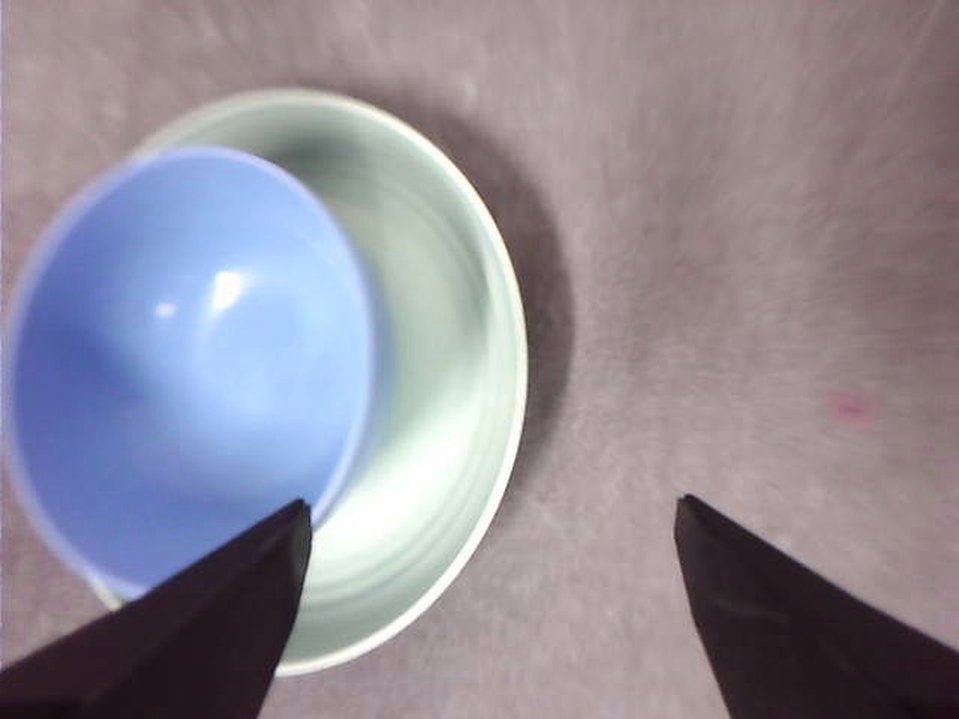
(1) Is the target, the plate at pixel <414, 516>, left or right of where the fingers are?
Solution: Pretty sure it's left.
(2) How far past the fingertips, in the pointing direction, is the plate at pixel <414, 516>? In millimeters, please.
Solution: The plate at pixel <414, 516>: 92 mm.
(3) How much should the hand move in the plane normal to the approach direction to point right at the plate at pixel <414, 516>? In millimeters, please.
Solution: You'd move 27 mm left and 62 mm down.
